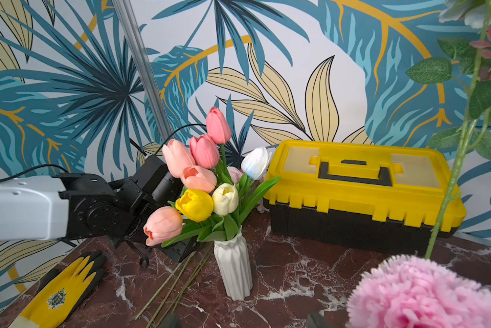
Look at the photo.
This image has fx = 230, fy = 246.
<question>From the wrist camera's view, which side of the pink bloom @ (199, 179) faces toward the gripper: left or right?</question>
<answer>Right</answer>
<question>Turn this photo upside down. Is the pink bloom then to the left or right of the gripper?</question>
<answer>Right</answer>
